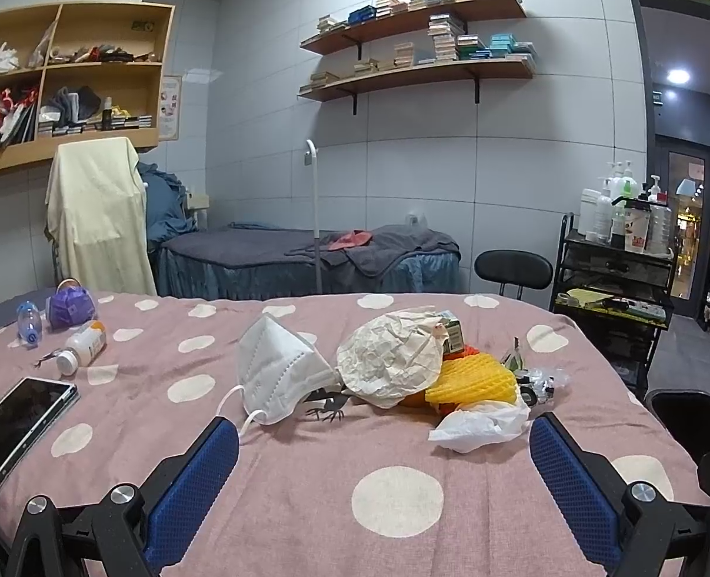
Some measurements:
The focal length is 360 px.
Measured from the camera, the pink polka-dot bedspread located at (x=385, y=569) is 17.5 centimeters away.
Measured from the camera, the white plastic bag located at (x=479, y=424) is 27.5 centimeters away.
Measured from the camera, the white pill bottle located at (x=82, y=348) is 49.6 centimeters away.
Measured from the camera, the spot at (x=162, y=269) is 192.6 centimeters away.
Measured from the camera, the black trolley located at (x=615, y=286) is 83.4 centimeters away.
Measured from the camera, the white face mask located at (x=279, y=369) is 34.0 centimeters away.
